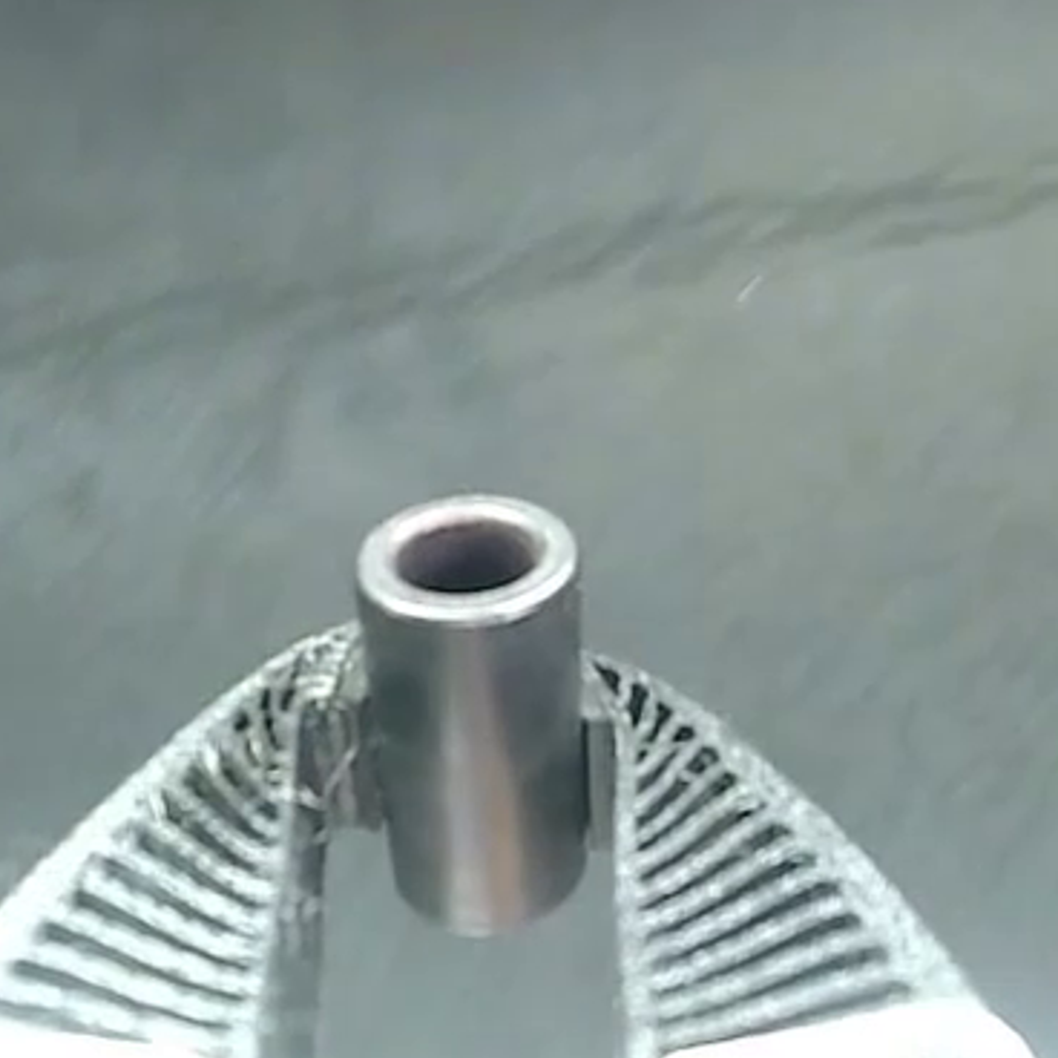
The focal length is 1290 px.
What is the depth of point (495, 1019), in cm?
20.0
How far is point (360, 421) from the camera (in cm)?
24.4
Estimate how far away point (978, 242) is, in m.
0.297
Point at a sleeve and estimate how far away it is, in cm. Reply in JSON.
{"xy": [470, 771], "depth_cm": 11.5}
